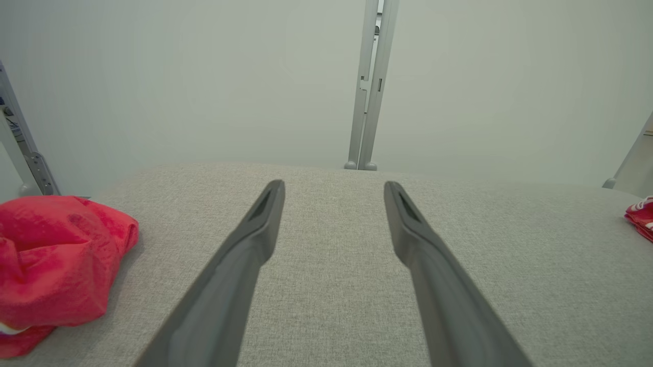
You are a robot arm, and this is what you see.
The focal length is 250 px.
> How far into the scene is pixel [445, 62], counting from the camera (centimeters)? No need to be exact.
69cm
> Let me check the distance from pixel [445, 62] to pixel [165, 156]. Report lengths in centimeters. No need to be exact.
89cm
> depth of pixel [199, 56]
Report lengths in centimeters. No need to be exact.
66cm
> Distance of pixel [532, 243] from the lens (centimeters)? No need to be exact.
31cm
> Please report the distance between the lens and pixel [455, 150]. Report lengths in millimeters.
811mm
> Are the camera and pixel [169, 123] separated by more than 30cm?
Yes
